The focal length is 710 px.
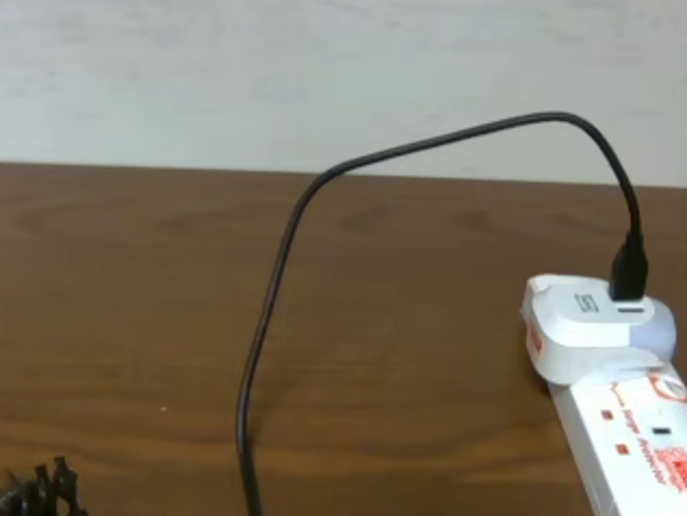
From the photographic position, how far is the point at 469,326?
1.359 ft

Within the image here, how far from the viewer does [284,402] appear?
1.170 feet

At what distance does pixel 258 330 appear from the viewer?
36.7 cm

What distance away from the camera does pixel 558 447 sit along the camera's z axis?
326mm

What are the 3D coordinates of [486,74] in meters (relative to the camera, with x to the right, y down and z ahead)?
(0.118, -0.150, 0.574)

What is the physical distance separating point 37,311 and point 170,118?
0.232 m

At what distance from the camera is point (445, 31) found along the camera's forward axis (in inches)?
22.05

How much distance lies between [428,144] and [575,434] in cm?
32.5

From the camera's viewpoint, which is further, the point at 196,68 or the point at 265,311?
the point at 196,68

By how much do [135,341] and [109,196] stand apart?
206 mm

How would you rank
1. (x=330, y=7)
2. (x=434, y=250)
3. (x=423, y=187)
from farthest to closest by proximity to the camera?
1. (x=423, y=187)
2. (x=330, y=7)
3. (x=434, y=250)

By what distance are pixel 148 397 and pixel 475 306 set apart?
0.199m

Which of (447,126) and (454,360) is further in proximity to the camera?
(447,126)

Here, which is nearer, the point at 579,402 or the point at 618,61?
the point at 579,402

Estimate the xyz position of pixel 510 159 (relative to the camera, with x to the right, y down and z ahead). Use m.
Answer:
(0.147, -0.086, 0.610)

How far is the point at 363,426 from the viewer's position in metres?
0.341

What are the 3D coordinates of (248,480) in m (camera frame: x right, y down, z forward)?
(-0.041, 0.098, 0.309)

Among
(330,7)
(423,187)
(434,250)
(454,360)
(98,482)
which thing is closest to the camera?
(98,482)

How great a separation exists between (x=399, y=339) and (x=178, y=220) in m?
0.215

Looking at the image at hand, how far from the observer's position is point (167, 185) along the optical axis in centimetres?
58.9

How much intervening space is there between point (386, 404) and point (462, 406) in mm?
39

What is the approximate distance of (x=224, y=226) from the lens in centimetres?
52.7

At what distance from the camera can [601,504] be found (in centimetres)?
28.3
